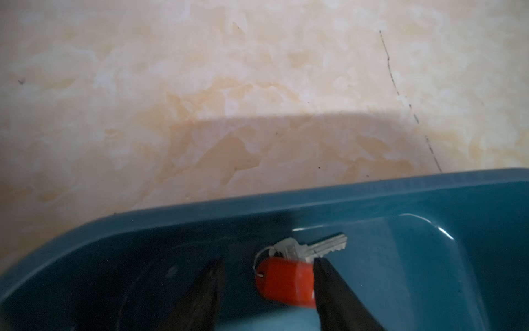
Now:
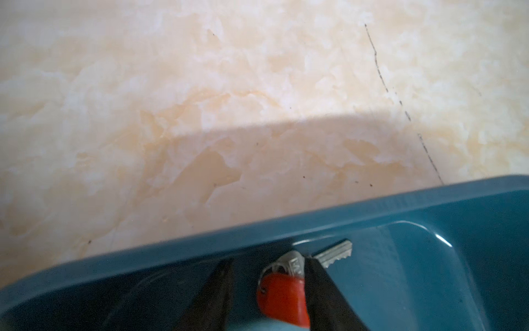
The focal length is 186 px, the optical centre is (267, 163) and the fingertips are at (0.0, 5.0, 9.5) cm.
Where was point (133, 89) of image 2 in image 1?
[160, 72]
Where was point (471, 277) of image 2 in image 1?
[470, 269]
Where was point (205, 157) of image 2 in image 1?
[227, 141]
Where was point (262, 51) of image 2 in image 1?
[284, 47]
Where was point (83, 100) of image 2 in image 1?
[113, 79]
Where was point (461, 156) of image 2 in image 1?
[464, 160]
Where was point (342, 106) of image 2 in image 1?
[356, 104]
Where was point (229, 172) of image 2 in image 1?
[249, 157]
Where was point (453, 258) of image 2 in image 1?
[454, 250]
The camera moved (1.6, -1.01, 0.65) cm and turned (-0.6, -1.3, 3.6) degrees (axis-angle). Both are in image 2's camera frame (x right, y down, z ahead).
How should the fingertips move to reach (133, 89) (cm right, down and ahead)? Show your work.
In image 1: (160, 72)
Lens distortion: small
Without the rotation = (160, 72) rotated by (0.6, 1.3, -3.6) degrees = (160, 78)
Parallax in x = 160 - 133 = 27 px
Pixels from centre = 160 - 267 = -107 px
Depth = (focal length × move right - pixels from centre × move ahead) / parallax = (186 × 1.6 - (-107) × 0.65) / 27 = (297.6 - (-69.55)) / 27 = 367.15 / 27 = 13.6 cm
Right of the camera ≈ -9.8 cm
Down from the camera ≈ -5.1 cm
Offset = (right, down, depth) - fingertips = (-9.8, -5.1, 13.6) - (0.0, 5.0, 9.5) = (-9.8, -10.1, 4.1) cm
If I closed now, would that point be between the fingertips? no
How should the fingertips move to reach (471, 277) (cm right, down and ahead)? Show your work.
In image 1: (470, 269)
Lens distortion: small
Without the rotation = (470, 269) rotated by (0.6, 1.3, -3.6) degrees = (485, 256)
Parallax in y = 256 - 277 = -21 px
Pixels from centre = 256 - 163 = 93 px
Depth = (focal length × move down - pixels from centre × move ahead) / parallax = (186 × (-1.01) - 93 × 0.65) / (-21) = (-187.86 - 60.45) / (-21) = -248.31 / (-21) = 11.8 cm
Right of the camera ≈ 13.0 cm
Down from the camera ≈ 6.8 cm
Offset = (right, down, depth) - fingertips = (13.0, 6.8, 11.8) - (0.0, 5.0, 9.5) = (13.0, 1.8, 2.3) cm
If I closed now, would that point be between the fingertips? no
